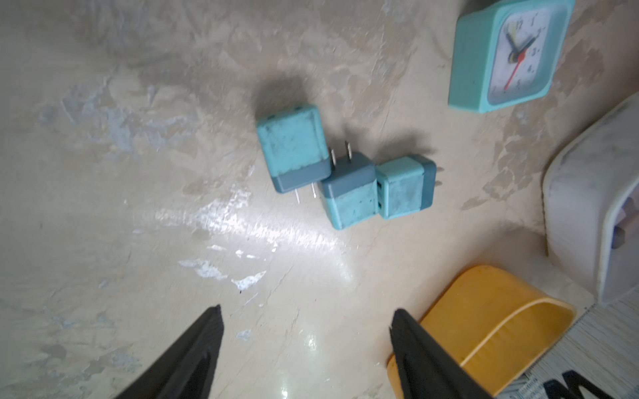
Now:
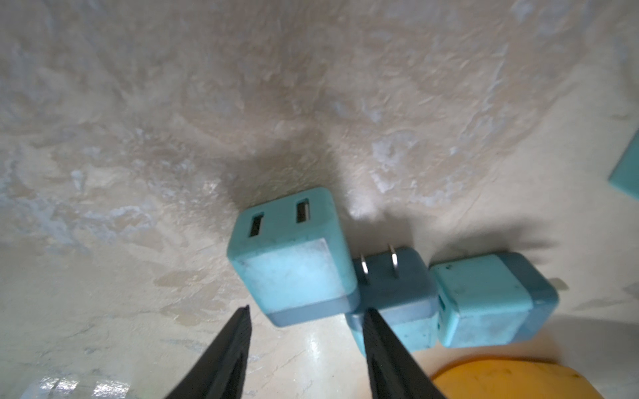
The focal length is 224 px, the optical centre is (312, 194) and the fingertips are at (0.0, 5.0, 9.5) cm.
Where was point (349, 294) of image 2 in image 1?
[325, 159]
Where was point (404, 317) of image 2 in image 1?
[358, 182]
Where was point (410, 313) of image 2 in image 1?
[360, 179]
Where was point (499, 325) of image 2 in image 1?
[411, 189]
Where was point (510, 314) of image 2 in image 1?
[414, 177]
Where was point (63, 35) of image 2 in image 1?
[170, 1]
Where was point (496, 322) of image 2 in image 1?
[409, 187]
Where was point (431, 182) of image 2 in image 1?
[362, 103]
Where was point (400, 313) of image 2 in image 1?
[352, 180]
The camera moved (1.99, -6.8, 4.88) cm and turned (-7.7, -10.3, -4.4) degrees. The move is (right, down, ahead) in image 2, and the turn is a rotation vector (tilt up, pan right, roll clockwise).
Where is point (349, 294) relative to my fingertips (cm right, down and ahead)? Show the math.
In image 1: (325, 159)
Lens distortion: small
Corrected for the turn = (325, 159) rotated by (7.7, 10.3, 4.4) degrees = (371, 129)
Parallax in y = 129 − 294 = -165 px
Pixels from centre = 129 − 194 = -65 px
Depth = (focal length × move down − pixels from centre × move ahead) / parallax = (224 × (-6.8) − (-65) × 4.88) / (-165) = (-1523.2 − (-317.2)) / (-165) = -1206 / (-165) = 7.3 cm
Right of the camera ≈ 1.2 cm
Down from the camera ≈ 3.0 cm
From the fingertips = (right, down, depth) − fingertips = (1.2, 3.0, 7.3) − (0.0, 5.0, 9.5) = (1.2, -2.0, -2.2) cm
Would the fingertips close on that exact spot? no
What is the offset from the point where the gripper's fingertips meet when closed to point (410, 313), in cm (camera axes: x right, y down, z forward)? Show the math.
In image 1: (360, 179)
Lens distortion: small
Corrected for the turn = (360, 179) rotated by (7.7, 10.3, 4.4) degrees = (408, 152)
Parallax in y = 152 − 313 = -161 px
Pixels from centre = 152 − 194 = -42 px
Depth = (focal length × move down − pixels from centre × move ahead) / parallax = (224 × (-6.8) − (-42) × 4.88) / (-161) = (-1523.2 − (-204.96)) / (-161) = -1318.24 / (-161) = 8.2 cm
Right of the camera ≈ 3.6 cm
Down from the camera ≈ 4.1 cm
From the fingertips = (right, down, depth) − fingertips = (3.6, 4.1, 8.2) − (0.0, 5.0, 9.5) = (3.6, -0.9, -1.3) cm
Would the fingertips close on that exact spot? maybe
